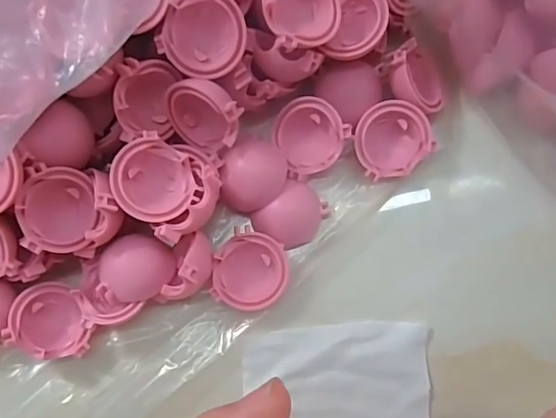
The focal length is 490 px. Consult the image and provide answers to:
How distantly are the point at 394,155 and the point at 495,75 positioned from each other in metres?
0.05

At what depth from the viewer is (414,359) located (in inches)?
7.61

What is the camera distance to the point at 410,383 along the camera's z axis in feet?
0.63

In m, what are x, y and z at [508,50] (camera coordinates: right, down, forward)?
(0.086, -0.058, 0.191)

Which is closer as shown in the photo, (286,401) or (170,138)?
(286,401)

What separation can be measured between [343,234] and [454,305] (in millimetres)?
54

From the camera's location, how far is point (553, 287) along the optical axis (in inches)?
8.10

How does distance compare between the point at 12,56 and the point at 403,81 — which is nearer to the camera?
the point at 12,56

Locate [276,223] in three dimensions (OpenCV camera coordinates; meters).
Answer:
(-0.001, 0.006, 0.196)

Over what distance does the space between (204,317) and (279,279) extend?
35 millimetres

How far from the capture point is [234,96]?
0.621ft

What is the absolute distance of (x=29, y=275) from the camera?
0.578 ft

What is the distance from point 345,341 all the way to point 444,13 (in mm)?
132

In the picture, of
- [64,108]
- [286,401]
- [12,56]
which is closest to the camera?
[286,401]

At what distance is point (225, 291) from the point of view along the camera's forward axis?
18.6 cm

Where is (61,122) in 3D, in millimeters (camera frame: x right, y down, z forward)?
(-78, -30, 177)

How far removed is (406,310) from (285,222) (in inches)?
2.40

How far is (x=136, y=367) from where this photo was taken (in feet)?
0.63

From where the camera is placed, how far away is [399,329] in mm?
195

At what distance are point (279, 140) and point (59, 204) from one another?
0.09 m

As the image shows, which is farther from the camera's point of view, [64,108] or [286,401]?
[64,108]

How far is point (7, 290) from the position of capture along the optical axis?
0.18 meters

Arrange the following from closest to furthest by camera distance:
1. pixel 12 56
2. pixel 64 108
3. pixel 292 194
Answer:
pixel 12 56 → pixel 64 108 → pixel 292 194
